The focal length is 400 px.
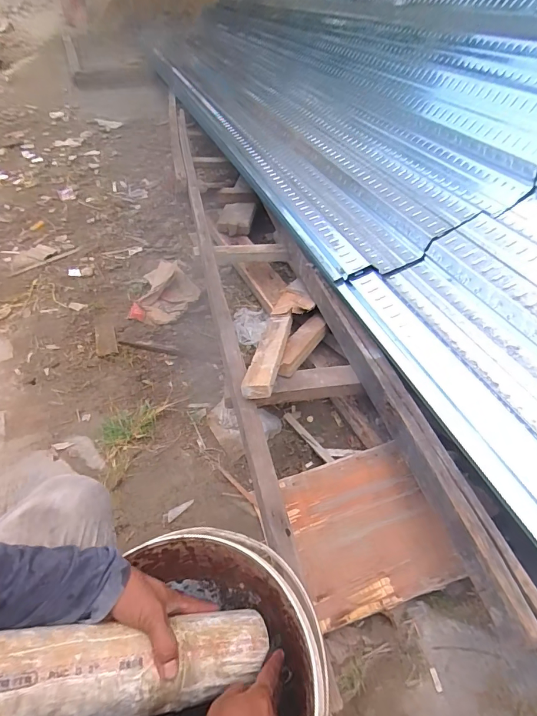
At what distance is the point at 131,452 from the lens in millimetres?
977

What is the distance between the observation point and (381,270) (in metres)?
1.09

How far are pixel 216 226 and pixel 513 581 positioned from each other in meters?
1.42

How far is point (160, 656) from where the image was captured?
1.350 feet

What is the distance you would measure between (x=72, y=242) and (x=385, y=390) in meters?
1.45

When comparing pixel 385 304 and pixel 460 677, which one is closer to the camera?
pixel 460 677

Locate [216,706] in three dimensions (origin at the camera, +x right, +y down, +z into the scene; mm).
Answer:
(-53, 358, 410)

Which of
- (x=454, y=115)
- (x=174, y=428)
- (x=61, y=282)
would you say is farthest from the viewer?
(x=61, y=282)

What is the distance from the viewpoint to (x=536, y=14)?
119.1cm

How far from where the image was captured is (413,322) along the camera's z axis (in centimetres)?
90.1

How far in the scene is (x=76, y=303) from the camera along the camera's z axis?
1366 millimetres

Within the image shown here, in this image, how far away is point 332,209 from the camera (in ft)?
4.35

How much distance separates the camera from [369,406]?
40.48 inches

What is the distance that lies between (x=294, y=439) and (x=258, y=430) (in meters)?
0.29

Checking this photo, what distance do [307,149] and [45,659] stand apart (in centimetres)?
176.1

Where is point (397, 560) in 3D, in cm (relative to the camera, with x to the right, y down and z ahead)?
(24.8, 38.9, 76.9)

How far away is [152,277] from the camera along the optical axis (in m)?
1.45

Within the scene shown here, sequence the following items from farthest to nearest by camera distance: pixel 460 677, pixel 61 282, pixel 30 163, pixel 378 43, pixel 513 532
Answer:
pixel 30 163
pixel 378 43
pixel 61 282
pixel 513 532
pixel 460 677

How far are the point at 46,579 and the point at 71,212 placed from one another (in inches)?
72.03

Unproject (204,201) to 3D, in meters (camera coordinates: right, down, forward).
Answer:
(-0.272, -0.668, 1.699)

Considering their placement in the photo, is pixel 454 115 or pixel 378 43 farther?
pixel 378 43

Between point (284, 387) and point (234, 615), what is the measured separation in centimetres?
47.4

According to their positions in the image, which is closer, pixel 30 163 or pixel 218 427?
pixel 218 427
